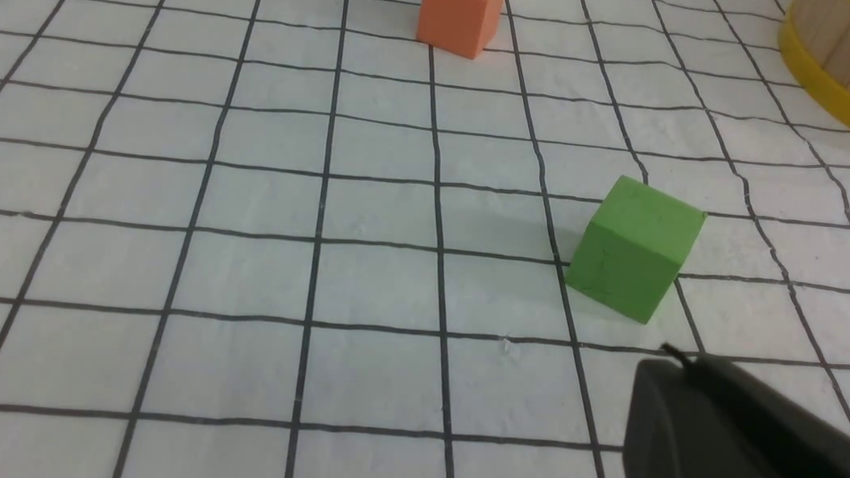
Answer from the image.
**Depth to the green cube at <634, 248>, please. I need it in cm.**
26.1 cm

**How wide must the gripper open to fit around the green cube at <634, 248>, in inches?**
1.4 in

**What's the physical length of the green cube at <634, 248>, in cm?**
5.0 cm

